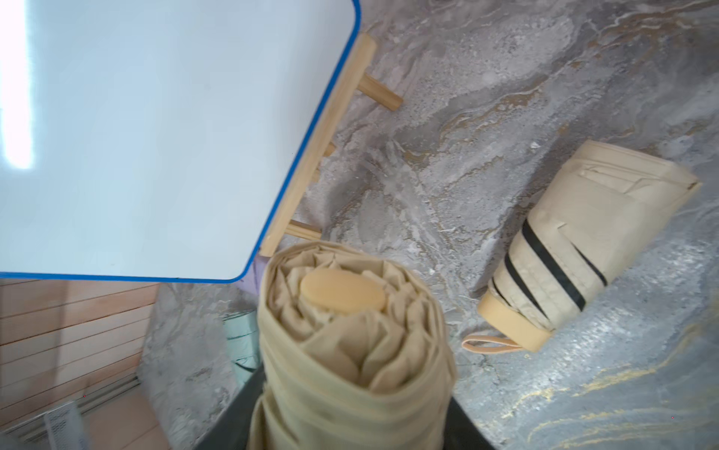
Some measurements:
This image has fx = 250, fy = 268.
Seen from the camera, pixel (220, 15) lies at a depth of 0.170m.
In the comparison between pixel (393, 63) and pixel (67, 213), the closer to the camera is pixel (67, 213).
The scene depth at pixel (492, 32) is 0.232m.
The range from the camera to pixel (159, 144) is 0.198m.
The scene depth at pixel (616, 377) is 0.204m.
